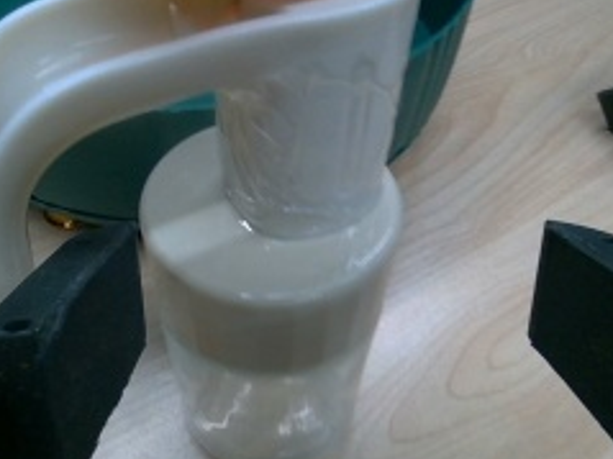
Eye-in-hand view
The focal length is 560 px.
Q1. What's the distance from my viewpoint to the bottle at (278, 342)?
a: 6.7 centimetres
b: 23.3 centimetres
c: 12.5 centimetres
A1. c

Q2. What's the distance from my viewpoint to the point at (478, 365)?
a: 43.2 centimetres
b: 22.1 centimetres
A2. b

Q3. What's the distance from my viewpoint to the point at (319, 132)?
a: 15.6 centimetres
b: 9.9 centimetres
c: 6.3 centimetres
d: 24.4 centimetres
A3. b

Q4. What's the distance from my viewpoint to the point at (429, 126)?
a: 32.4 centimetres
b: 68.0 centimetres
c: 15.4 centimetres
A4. a

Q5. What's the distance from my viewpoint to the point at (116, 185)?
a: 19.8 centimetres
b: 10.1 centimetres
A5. a

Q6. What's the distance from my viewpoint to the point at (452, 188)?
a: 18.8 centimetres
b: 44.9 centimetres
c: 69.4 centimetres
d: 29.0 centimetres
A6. d

